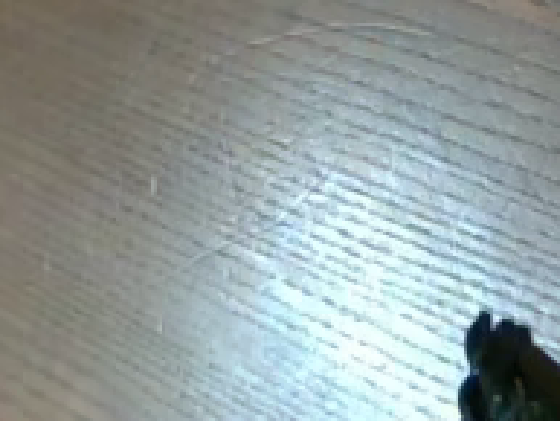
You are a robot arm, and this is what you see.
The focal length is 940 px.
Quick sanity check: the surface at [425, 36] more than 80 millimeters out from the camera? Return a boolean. true
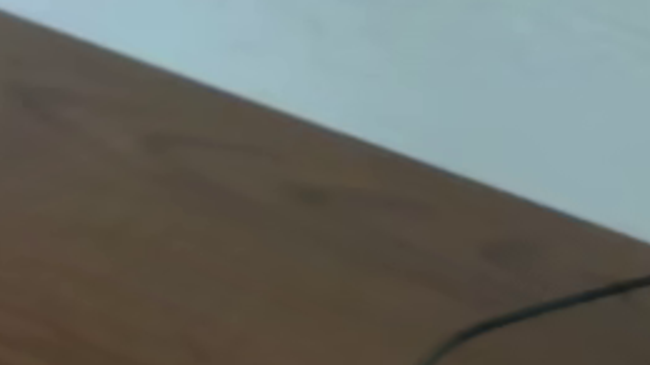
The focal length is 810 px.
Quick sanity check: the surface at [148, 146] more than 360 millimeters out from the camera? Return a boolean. true
